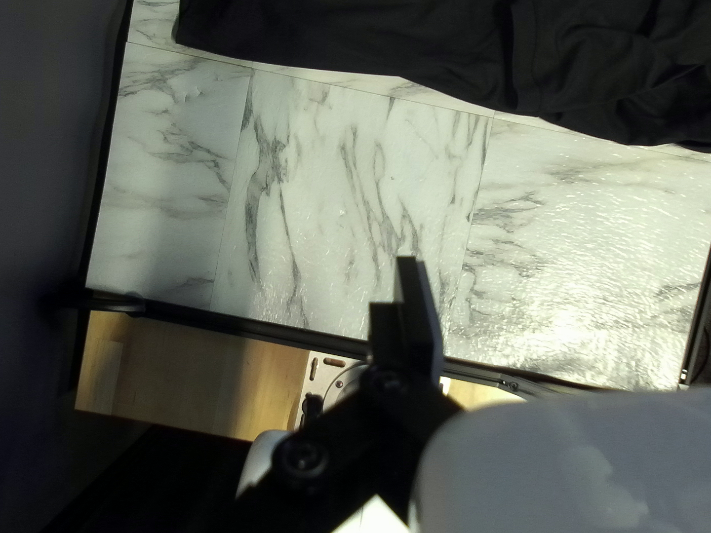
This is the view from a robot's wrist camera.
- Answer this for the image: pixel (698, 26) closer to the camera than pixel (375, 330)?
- no
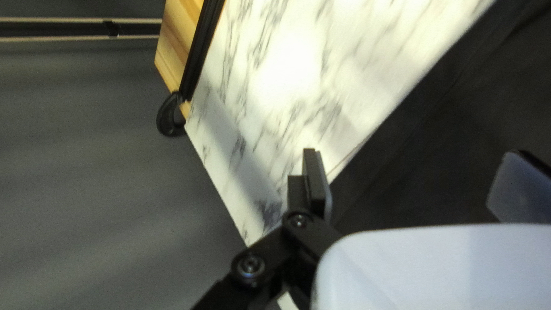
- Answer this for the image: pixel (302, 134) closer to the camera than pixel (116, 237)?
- yes
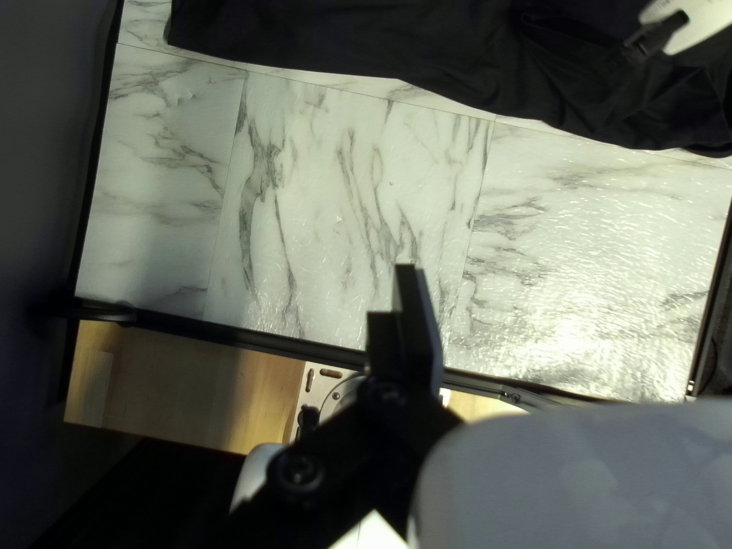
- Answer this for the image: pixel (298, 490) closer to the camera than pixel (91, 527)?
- yes
